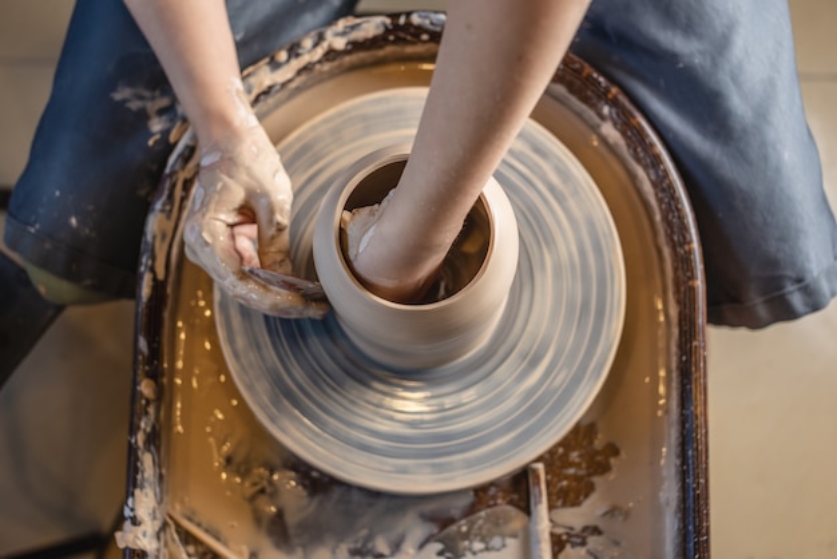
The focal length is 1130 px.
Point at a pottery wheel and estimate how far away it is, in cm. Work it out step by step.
Position in the image: (460, 392)
Edge pixels: (272, 432), (609, 215)
Size in the image = √((609 − 272)² + (432 − 215)²) = 401 px
Real size ≈ 30.7 cm
Distance from the camera = focal length × real size / size in the image = 1130 × 30.7 / 401 = 86.5 cm
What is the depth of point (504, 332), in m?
0.874
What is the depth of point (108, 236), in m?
1.036
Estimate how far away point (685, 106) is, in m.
0.982
